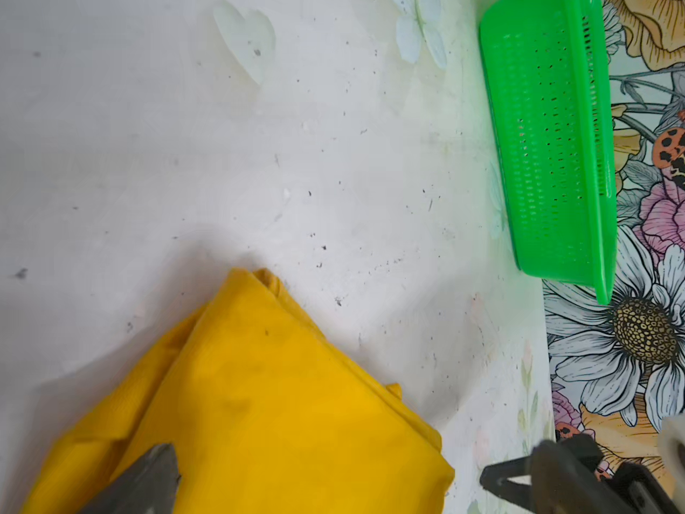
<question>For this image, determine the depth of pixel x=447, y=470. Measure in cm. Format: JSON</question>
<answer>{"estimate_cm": 22.5}</answer>
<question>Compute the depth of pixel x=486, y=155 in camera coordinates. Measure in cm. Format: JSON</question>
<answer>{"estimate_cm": 40.0}</answer>
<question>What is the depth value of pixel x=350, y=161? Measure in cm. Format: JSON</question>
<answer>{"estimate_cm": 22.2}</answer>
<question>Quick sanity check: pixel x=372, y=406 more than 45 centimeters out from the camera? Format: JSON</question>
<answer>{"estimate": false}</answer>
